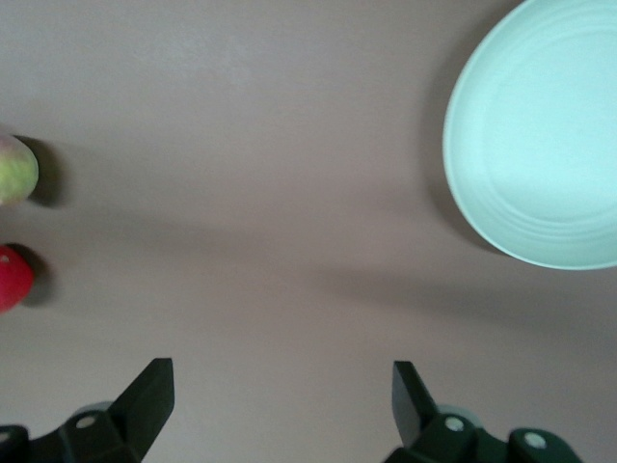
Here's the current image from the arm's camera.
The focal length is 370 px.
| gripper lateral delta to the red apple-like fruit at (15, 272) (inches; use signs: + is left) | +12.2 |
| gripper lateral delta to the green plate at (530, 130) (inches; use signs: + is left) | -7.8 |
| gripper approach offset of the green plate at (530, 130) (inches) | 6.4 |
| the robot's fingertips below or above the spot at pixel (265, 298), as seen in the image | below |
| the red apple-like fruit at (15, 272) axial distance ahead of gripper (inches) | 9.6 |
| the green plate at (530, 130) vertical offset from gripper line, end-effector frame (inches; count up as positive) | +5.0 |
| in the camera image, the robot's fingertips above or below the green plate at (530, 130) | below |
